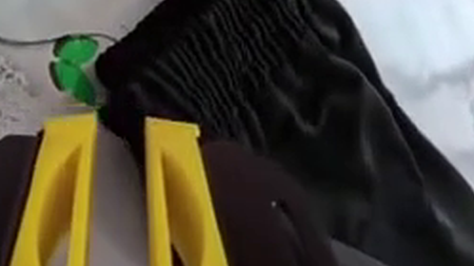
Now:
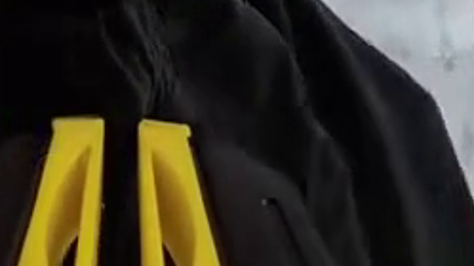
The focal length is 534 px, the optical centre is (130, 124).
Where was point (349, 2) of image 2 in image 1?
[415, 125]
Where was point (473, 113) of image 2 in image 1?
out of view
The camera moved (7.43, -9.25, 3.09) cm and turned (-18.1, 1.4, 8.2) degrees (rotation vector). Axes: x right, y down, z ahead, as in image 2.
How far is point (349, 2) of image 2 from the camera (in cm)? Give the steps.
Same point in image 1: (415, 125)
Lens distortion: too large to triangulate
Depth ≈ 47.5 cm
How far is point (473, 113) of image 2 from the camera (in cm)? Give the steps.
Same point in image 1: out of view, so can't triangulate
Depth ≈ 63.5 cm
